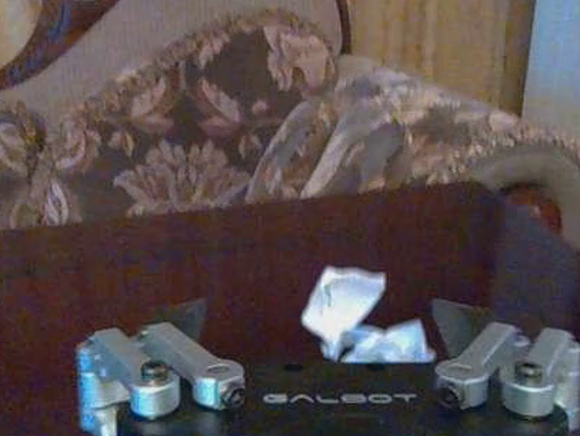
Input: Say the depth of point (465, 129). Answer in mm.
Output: Point (465, 129) sits about 913 mm away.
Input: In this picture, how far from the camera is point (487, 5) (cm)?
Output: The camera is 222.3 cm from point (487, 5).
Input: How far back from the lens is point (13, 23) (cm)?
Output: About 185.5 cm.
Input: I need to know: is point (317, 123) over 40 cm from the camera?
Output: Yes
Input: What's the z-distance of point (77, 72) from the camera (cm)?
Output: About 144.3 cm from the camera.
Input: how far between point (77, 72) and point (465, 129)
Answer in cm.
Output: Roughly 102.5 cm in a straight line.
